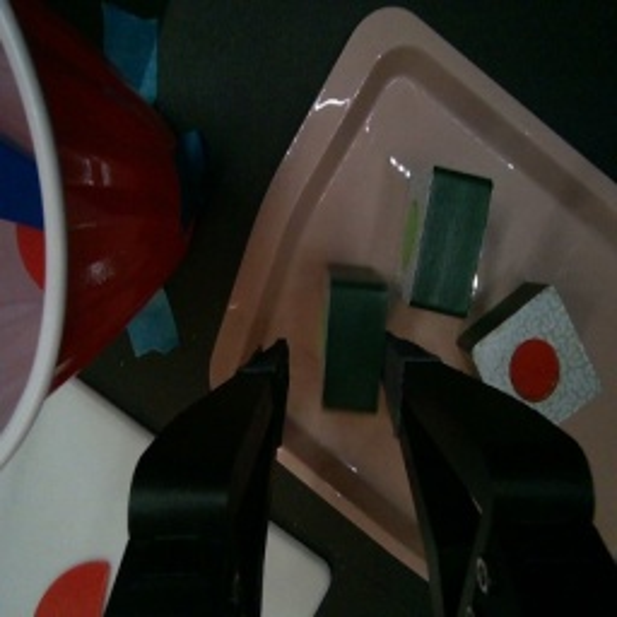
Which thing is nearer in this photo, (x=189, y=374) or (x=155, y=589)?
(x=155, y=589)

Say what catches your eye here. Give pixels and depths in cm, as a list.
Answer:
- pink tray (386, 97): 15.3 cm

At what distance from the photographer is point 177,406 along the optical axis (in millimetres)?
182

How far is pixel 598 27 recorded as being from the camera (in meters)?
0.144

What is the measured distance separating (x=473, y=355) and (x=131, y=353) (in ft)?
0.501

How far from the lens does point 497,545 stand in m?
0.069

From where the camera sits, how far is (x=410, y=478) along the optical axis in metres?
0.116

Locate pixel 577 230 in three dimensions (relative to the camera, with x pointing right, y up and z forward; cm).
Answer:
(11.1, 2.5, 15.6)

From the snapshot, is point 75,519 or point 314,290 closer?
point 314,290

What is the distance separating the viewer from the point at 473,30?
0.484 feet

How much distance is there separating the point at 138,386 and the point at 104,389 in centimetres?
1.8

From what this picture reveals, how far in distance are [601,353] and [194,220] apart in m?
0.182

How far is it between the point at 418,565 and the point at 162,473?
5.60 inches

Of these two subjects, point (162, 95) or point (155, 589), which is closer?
point (155, 589)

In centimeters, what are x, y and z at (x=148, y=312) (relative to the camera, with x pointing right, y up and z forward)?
(-7.6, -0.1, 17.5)

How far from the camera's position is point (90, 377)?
183 mm

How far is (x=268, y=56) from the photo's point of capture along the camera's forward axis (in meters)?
0.155

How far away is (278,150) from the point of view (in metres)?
0.160
